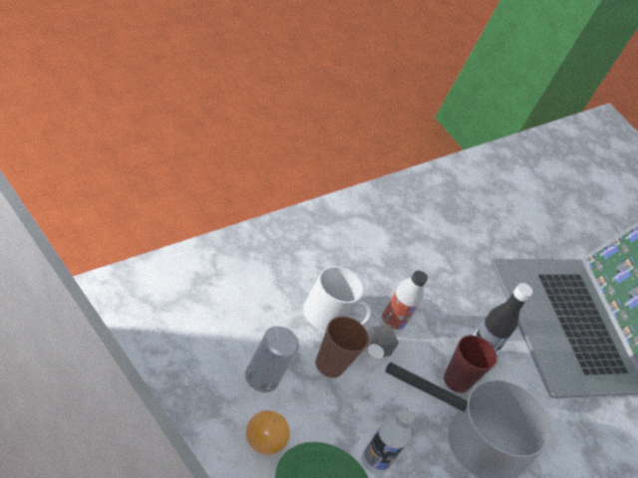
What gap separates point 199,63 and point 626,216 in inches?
61.25

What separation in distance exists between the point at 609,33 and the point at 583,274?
1243mm

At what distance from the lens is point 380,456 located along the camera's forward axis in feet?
7.612

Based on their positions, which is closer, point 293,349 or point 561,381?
point 293,349

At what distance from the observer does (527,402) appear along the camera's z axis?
2.494 m

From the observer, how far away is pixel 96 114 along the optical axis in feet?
12.408

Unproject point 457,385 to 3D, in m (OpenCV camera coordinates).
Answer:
(0.266, 0.284, 2.535)

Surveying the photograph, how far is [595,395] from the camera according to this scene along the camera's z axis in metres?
2.668

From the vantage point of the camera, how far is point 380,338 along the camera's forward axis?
251.5cm

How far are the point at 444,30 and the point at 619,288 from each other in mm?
2022

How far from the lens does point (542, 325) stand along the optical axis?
2741mm

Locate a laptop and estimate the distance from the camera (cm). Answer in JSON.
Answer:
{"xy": [581, 318], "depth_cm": 279.5}

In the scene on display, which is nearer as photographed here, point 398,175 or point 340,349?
point 340,349

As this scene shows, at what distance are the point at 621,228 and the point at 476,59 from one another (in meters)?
1.185

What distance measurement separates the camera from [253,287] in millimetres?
2552

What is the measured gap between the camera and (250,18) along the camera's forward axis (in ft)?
14.191

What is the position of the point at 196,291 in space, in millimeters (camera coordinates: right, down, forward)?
(-232, 99, 2495)

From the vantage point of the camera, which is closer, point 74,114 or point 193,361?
point 193,361

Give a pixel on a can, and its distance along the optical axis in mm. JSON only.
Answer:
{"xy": [271, 358], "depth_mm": 2316}
